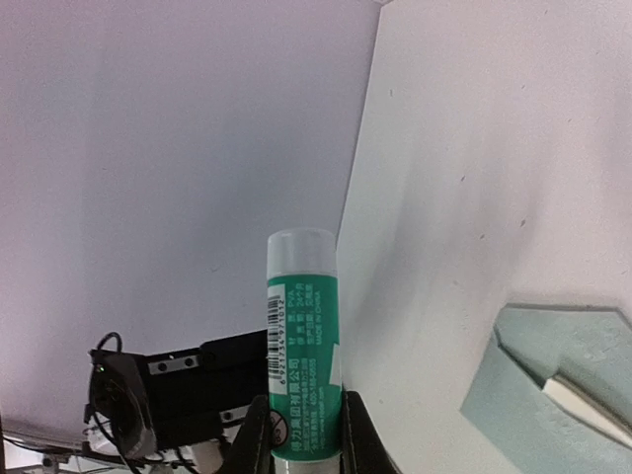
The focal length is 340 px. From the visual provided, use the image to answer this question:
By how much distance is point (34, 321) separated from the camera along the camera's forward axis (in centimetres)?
50.7

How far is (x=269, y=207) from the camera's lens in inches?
23.77

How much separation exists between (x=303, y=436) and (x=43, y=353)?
28.90 inches

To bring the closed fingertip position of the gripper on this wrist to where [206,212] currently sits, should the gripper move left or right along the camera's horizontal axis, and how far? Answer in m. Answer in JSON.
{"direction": "left", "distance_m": 0.177}

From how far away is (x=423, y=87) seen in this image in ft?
1.427

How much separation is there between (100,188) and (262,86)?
1.078 ft

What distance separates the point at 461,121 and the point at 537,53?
129 millimetres

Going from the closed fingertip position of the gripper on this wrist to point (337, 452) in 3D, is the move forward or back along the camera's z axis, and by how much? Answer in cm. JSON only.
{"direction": "back", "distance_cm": 2.9}

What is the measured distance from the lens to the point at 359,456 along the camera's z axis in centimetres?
6.3

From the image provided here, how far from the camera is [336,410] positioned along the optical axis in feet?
0.270

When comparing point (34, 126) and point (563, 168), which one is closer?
point (563, 168)

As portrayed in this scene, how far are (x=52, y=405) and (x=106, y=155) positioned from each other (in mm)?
578

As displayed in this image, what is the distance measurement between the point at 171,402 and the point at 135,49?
1.753 ft

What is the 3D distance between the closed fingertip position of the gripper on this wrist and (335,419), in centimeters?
1.6

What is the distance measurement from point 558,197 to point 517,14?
0.211 metres

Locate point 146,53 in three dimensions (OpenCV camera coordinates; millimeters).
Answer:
(-271, -306, 466)

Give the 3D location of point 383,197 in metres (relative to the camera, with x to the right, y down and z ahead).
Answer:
(0.116, -0.063, 0.520)

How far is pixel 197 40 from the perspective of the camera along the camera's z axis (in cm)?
48.6

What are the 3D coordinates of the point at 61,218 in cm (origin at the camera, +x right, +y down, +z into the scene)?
(-43.4, -3.3, 48.7)

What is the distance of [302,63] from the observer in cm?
55.2

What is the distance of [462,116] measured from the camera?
360 mm

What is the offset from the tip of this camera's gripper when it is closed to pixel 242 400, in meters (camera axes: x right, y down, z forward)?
(-0.047, 0.065, 0.129)

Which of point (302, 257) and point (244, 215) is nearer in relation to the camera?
point (302, 257)

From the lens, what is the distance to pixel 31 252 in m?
0.479

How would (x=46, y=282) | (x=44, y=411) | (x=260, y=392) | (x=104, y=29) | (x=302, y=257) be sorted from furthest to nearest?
(x=44, y=411), (x=46, y=282), (x=104, y=29), (x=260, y=392), (x=302, y=257)

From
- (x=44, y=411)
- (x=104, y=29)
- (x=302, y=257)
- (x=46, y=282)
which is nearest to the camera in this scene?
(x=302, y=257)

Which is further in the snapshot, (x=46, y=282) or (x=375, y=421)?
(x=46, y=282)
